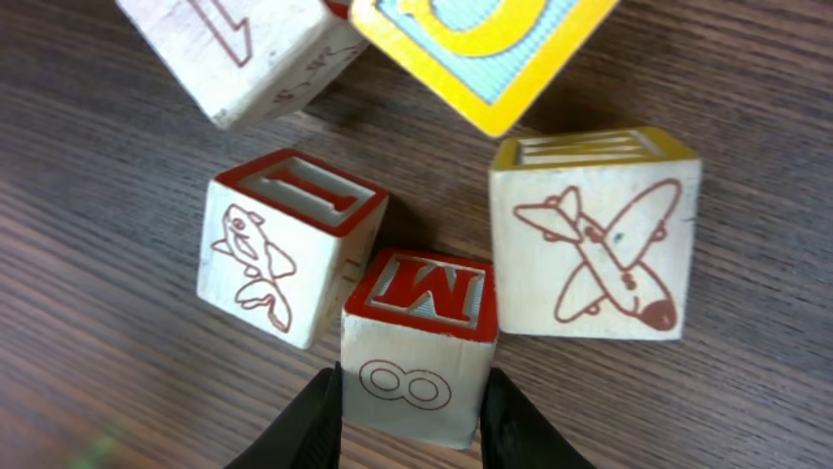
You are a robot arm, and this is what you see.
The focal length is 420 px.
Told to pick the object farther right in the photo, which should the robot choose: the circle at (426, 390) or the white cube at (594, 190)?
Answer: the white cube
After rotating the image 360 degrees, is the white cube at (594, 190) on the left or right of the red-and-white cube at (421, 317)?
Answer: right
